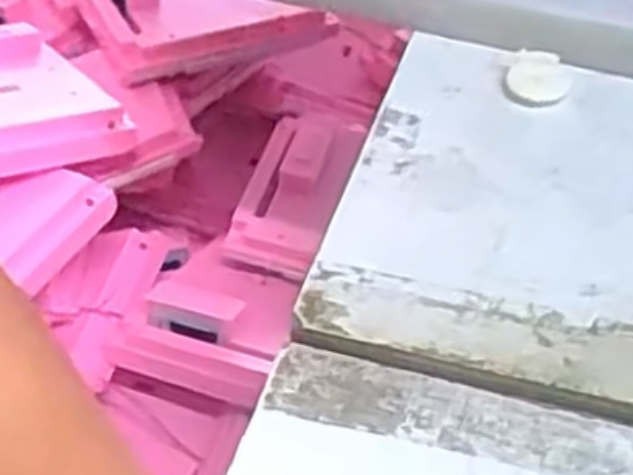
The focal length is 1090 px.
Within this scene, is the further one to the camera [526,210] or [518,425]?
[526,210]

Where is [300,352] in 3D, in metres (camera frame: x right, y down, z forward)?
(-0.005, 0.035, 0.335)

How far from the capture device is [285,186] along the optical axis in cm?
71.5

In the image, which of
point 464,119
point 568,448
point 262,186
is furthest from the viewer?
point 262,186

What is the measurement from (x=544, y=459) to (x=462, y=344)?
1.64 inches

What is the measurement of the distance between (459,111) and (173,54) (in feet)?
1.19

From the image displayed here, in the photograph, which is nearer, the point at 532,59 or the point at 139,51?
the point at 532,59

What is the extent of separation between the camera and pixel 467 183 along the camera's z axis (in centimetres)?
38.1

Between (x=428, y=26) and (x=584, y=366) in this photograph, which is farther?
(x=428, y=26)

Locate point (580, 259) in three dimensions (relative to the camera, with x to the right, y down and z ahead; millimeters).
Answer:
(84, 7, 352)

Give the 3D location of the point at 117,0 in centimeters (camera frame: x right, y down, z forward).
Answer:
(-14.0, -16.7, 76.9)

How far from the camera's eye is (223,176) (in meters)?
0.81

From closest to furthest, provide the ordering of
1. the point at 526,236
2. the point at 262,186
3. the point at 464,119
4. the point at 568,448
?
1. the point at 568,448
2. the point at 526,236
3. the point at 464,119
4. the point at 262,186

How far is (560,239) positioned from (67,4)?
0.58m

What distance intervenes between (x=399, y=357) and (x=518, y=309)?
40mm

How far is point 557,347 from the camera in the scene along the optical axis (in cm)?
32.6

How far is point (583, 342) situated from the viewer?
32.8cm

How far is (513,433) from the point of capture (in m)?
0.32

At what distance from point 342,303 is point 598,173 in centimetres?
10.6

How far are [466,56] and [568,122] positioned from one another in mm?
55

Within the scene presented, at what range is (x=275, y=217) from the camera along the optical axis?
70.2 cm

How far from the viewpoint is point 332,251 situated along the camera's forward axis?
13.93 inches

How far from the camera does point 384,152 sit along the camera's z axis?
0.39 meters
